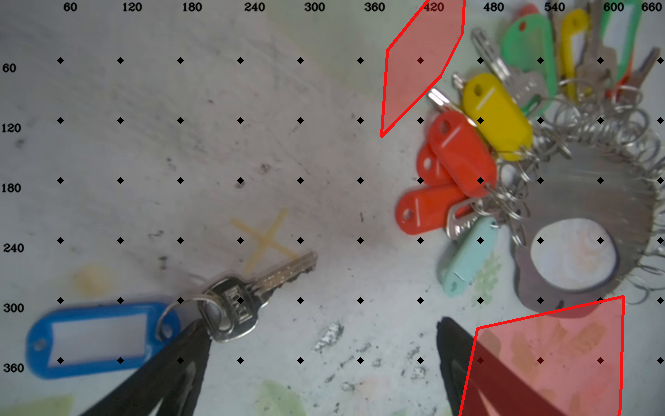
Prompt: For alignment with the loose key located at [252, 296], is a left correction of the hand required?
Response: yes

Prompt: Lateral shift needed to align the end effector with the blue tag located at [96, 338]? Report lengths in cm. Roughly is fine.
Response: 9 cm to the left

